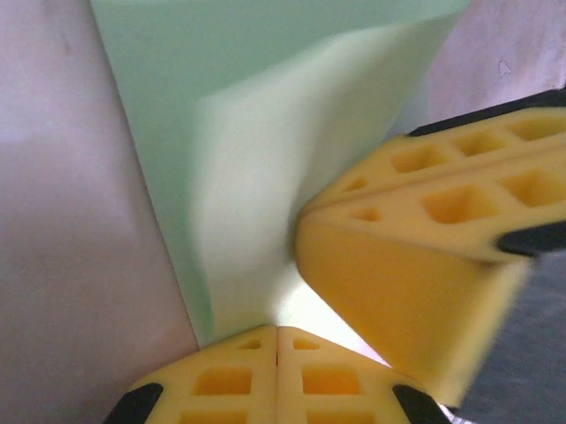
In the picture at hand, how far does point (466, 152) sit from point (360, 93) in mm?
28

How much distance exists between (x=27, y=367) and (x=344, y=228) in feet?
0.181

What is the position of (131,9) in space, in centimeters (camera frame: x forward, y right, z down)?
(5.3, -2.2, -3.0)

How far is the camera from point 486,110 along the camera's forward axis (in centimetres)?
8.7

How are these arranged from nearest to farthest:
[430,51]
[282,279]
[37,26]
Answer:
[37,26] → [282,279] → [430,51]

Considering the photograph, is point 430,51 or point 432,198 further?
point 430,51

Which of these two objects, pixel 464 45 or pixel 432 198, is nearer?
pixel 432 198

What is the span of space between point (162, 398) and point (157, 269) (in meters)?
0.022

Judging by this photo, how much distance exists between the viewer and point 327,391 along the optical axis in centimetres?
7.5

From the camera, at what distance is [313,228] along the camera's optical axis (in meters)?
0.073

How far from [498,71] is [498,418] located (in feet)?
0.475

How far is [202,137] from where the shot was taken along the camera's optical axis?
65mm

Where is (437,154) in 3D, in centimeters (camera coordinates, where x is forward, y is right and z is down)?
(7.8, 3.2, -1.2)

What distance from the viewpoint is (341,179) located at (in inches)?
3.26

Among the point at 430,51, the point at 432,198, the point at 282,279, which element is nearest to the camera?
the point at 432,198

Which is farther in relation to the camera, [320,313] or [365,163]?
[320,313]

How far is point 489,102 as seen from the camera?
0.160 metres

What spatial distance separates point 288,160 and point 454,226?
3.6 centimetres

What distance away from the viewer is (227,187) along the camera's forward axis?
7.1cm

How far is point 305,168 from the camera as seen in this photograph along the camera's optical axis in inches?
3.27

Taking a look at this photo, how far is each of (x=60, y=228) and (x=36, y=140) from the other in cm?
1.3

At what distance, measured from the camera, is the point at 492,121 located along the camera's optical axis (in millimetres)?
82

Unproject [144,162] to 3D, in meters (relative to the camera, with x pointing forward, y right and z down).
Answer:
(0.060, -0.023, -0.008)
